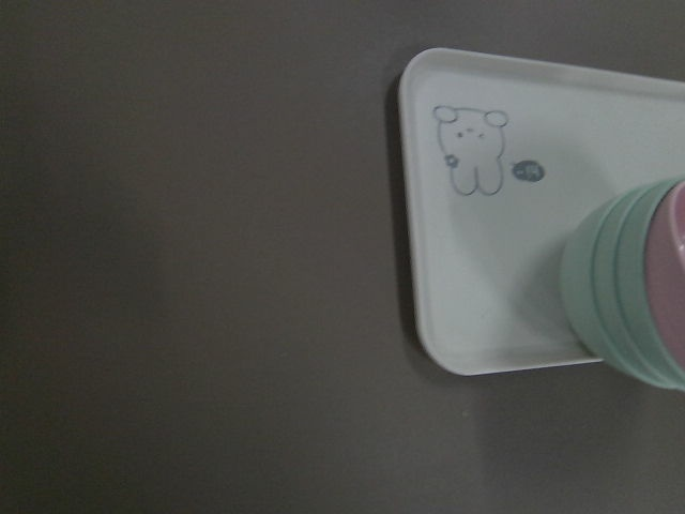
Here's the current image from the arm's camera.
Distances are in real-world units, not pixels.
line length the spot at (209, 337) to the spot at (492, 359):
18.8 cm.
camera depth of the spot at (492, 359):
34.0 cm.
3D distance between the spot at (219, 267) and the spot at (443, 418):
17.4 cm.
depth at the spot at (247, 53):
30.4 cm.
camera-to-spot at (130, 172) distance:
27.7 cm.
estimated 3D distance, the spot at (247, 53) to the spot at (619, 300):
26.6 cm.
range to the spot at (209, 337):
28.4 cm.
